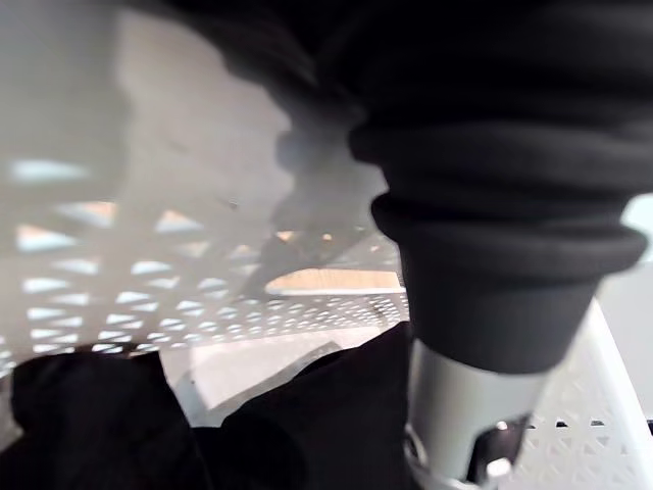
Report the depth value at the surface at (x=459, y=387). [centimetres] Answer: Its depth is about 6.7 centimetres.
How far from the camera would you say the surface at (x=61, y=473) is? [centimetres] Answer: Somewhere near 11.0 centimetres.
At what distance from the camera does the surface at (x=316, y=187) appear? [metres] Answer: Maybe 0.090 metres.
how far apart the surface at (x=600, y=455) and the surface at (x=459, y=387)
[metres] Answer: ~0.184 metres
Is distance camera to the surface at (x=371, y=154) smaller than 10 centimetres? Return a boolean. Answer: true
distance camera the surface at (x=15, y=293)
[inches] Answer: The depth is 3.7 inches.
